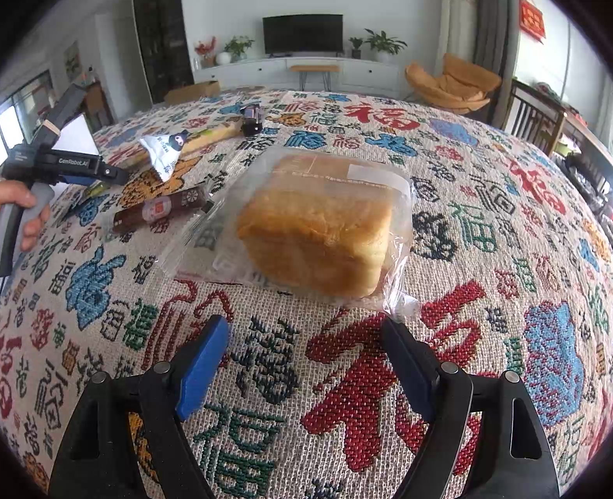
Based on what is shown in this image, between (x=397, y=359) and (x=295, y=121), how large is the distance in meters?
0.306

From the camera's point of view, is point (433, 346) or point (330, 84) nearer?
point (433, 346)

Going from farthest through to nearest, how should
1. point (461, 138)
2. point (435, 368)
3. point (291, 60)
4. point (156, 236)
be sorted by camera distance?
1. point (291, 60)
2. point (461, 138)
3. point (156, 236)
4. point (435, 368)

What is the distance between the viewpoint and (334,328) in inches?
4.68

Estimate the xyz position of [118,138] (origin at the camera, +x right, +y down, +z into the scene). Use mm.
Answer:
(-403, -243, 360)

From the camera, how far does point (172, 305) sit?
0.126 m

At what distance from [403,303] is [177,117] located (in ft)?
1.597

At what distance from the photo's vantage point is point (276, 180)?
11.9cm

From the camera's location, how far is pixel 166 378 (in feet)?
0.197

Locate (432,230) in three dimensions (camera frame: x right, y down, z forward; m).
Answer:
(0.095, -0.015, 0.162)

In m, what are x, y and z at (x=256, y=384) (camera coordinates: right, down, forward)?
(-0.023, 0.064, 0.099)

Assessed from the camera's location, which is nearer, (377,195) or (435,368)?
(435,368)

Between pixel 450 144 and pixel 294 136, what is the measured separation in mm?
214

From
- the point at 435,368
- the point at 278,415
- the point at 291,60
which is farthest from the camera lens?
the point at 291,60

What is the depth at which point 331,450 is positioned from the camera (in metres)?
0.078

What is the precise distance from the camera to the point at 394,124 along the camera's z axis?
0.975ft

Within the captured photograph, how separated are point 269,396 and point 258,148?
0.768ft

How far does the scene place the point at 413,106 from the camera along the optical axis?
1.233ft

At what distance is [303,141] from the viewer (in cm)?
25.1

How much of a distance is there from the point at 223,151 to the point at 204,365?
0.772 feet

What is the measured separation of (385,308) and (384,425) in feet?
0.207

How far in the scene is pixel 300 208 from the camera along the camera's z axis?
10.5 cm
